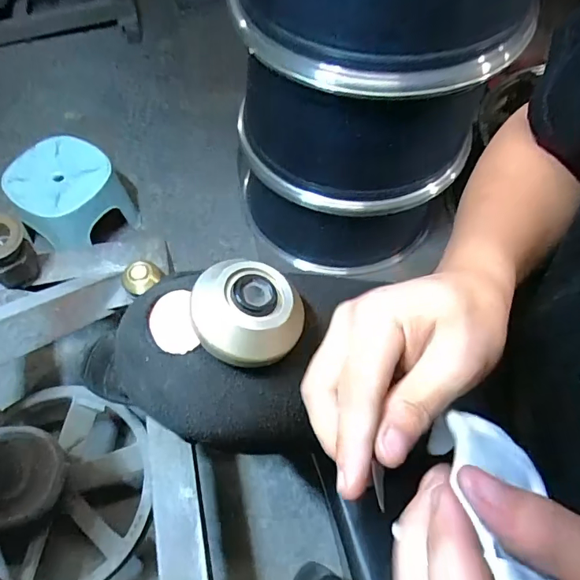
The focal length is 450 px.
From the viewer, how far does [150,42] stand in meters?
1.284

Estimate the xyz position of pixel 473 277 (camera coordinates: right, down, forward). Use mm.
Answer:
(95, -6, 247)

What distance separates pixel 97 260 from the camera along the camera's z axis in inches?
29.43

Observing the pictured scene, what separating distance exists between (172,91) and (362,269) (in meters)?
0.788

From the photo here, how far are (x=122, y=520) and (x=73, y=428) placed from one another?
0.819 ft

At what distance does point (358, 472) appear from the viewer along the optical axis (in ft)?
0.626

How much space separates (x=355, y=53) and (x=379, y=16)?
0.051 m

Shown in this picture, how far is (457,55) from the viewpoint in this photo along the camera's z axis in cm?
66.8

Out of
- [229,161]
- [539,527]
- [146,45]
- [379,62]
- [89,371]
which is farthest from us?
[146,45]

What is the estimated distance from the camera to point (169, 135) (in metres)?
1.209

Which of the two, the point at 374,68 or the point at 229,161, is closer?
the point at 374,68

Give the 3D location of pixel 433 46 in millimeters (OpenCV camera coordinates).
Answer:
(193, -334, 660)

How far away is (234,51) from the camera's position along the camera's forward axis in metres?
1.256

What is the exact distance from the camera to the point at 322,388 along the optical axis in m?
0.221

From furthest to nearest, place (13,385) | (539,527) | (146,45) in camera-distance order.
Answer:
(146,45)
(13,385)
(539,527)

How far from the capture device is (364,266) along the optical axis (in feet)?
3.546

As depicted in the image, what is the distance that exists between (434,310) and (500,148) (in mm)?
219

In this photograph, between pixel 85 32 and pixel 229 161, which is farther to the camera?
pixel 85 32

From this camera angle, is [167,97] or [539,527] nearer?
[539,527]

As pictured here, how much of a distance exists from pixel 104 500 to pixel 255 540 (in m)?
0.293

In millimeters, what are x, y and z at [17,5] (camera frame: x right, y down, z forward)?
(-791, -823, 1265)

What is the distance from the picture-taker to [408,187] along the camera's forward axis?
882 millimetres

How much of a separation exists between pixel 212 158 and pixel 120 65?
1.464 ft
